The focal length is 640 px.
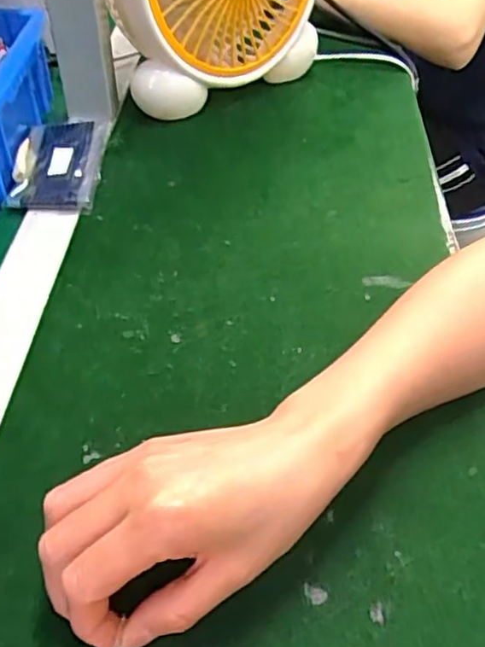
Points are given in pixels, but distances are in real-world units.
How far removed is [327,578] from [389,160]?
15.40 inches

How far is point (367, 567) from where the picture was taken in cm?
31.8

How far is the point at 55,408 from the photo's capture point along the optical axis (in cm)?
38.4

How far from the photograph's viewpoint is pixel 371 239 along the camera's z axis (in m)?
0.500

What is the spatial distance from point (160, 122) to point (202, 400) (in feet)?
1.100

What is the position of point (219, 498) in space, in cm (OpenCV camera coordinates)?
(-0.9, 7.2, 26.6)

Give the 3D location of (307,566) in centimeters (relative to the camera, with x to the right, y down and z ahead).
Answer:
(3.3, 12.0, 31.5)

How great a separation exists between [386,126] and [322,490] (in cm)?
43.2

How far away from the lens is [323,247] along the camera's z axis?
49.0 centimetres

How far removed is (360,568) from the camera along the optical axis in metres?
0.317

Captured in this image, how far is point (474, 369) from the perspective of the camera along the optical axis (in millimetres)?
366

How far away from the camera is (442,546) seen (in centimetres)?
32.4

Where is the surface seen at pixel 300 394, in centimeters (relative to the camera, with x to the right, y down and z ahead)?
(3.1, 3.8, 33.8)

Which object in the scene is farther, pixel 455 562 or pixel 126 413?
pixel 126 413

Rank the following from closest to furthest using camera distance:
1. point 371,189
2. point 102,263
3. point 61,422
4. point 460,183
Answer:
point 61,422
point 102,263
point 371,189
point 460,183

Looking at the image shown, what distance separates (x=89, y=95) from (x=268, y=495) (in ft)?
1.835

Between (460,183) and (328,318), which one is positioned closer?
(328,318)

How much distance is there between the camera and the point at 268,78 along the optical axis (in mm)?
653

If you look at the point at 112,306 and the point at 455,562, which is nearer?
the point at 455,562

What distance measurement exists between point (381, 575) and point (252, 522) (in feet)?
0.287

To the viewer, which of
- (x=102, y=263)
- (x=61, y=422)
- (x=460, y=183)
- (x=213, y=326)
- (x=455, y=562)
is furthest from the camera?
(x=460, y=183)

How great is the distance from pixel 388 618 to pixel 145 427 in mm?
167

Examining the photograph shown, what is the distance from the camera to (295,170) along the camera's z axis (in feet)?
1.839
